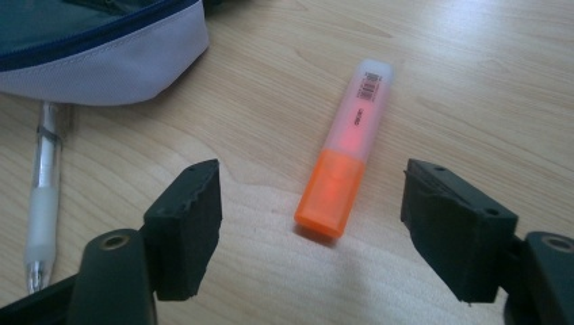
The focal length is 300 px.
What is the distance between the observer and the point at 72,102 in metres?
0.16

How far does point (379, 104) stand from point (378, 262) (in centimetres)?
8.7

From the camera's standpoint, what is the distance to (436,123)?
18.1cm

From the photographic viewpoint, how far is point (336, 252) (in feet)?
0.47

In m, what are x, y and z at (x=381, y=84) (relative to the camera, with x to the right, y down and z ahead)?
(0.057, -0.047, 0.177)

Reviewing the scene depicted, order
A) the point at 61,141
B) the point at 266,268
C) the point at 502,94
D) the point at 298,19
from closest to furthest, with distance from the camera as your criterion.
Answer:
the point at 266,268, the point at 61,141, the point at 502,94, the point at 298,19

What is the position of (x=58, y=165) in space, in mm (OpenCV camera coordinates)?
(-128, 2, 164)

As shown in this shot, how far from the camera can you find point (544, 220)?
150 mm

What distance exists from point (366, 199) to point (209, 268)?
0.09 m

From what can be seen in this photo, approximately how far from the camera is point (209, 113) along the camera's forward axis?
185 millimetres

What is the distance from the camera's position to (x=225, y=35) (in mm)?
223

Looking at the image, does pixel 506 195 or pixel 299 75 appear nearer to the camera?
pixel 506 195

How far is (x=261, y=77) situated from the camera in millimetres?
201

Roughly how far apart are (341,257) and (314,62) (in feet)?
0.44

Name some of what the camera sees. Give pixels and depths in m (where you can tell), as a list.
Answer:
- clear pen [42, 203]
- orange highlighter [345, 153]: 0.151 m

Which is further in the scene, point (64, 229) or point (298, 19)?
point (298, 19)

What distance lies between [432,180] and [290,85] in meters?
0.13

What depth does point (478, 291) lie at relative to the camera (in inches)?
2.76
